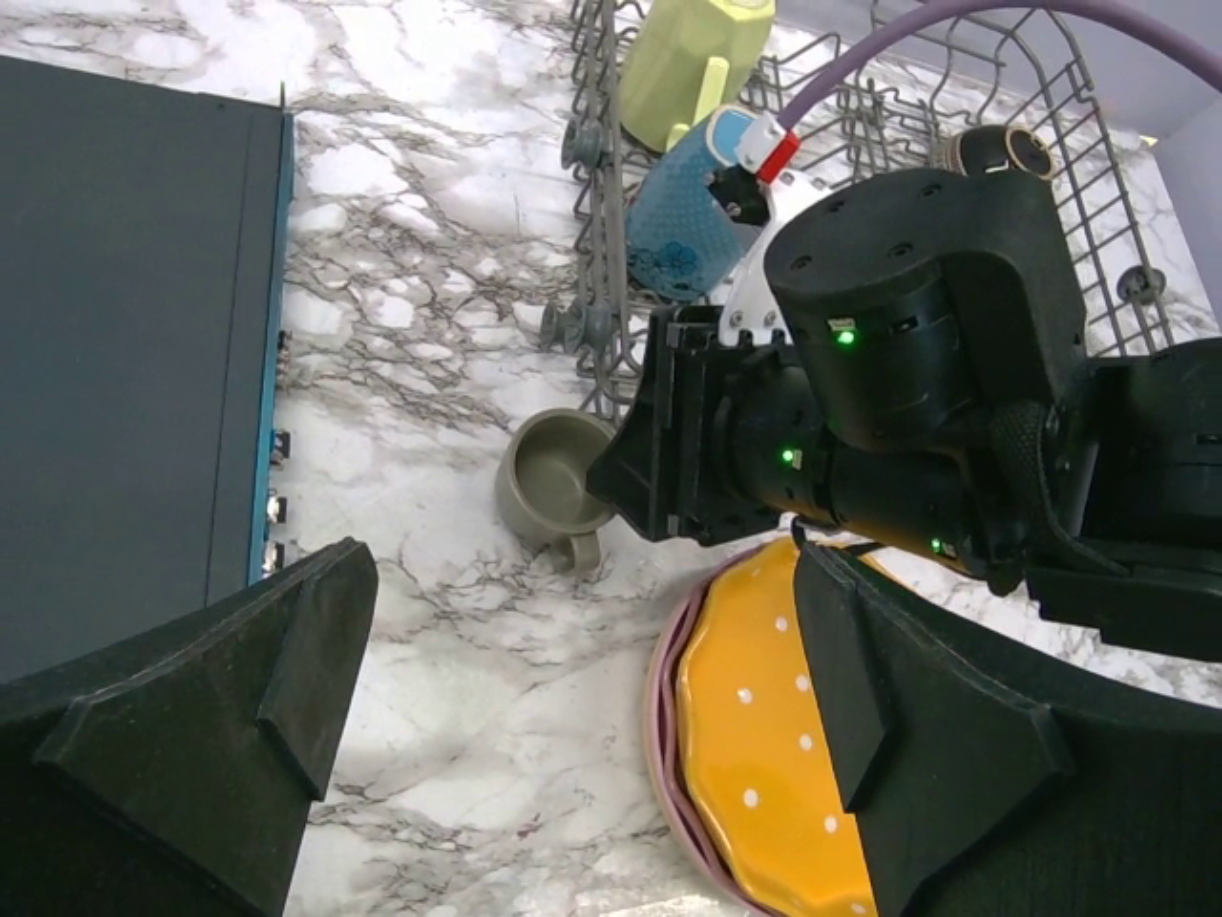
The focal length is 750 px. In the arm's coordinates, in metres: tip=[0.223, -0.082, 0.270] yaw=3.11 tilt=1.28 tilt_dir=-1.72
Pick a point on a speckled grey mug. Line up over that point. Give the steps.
Speckled grey mug: pixel (545, 505)
Spot straight below the gripper: (420, 688)
Gap right in the picture ≈ 0.056 m
Gap up in the picture ≈ 0.098 m
Picture right, in the arm's axes = (cos(yaw), sin(yaw)) = (cos(3.11), sin(3.11)) = (-1.000, 0.032)
Picture up, in the arm's axes = (-sin(yaw), cos(yaw)) = (-0.032, -1.000)
Move = gap right × picture right + gap up × picture up = 0.056 × (-1.000, 0.032) + 0.098 × (-0.032, -1.000) = (-0.059, -0.096) m
Goal = tip + move = (0.223, -0.082) + (-0.059, -0.096) = (0.164, -0.178) m
Length of the move = √((-0.059)² + (-0.096)²) = 0.113 m
Lined up already (within 0.02 m)? 0.113 ≥ 0.02, so no
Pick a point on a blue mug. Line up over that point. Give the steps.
Blue mug: pixel (684, 243)
Spot straight below the gripper: (420, 688)
Gap right in the picture ≈ 0.124 m
Gap up in the picture ≈ 0.258 m
Picture right, in the arm's axes = (cos(yaw), sin(yaw)) = (cos(3.11), sin(3.11)) = (-1.000, 0.032)
Picture up, in the arm's axes = (-sin(yaw), cos(yaw)) = (-0.032, -1.000)
Move = gap right × picture right + gap up × picture up = 0.124 × (-1.000, 0.032) + 0.258 × (-0.032, -1.000) = (-0.132, -0.254) m
Goal = tip + move = (0.223, -0.082) + (-0.132, -0.254) = (0.091, -0.336) m
Length of the move = √((-0.132)² + (-0.254)²) = 0.286 m
Lined up already (within 0.02 m)? 0.286 ≥ 0.02, so no
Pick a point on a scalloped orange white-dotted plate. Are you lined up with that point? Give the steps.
Scalloped orange white-dotted plate: pixel (753, 746)
Spot straight below the gripper: (420, 688)
Gap right in the picture ≈ 0.158 m
Gap up in the picture ≈ -0.027 m
Picture right, in the arm's axes = (cos(yaw), sin(yaw)) = (cos(3.11), sin(3.11)) = (-1.000, 0.032)
Picture up, in the arm's axes = (-sin(yaw), cos(yaw)) = (-0.032, -1.000)
Move = gap right × picture right + gap up × picture up = 0.158 × (-1.000, 0.032) + (-0.027) × (-0.032, -1.000) = (-0.157, 0.032) m
Goal = tip + move = (0.223, -0.082) + (-0.157, 0.032) = (0.066, -0.050) m
Length of the move = √((-0.157)² + 0.032²) = 0.160 m
Lined up (within 0.02 m)? 0.160 ≥ 0.02, so no
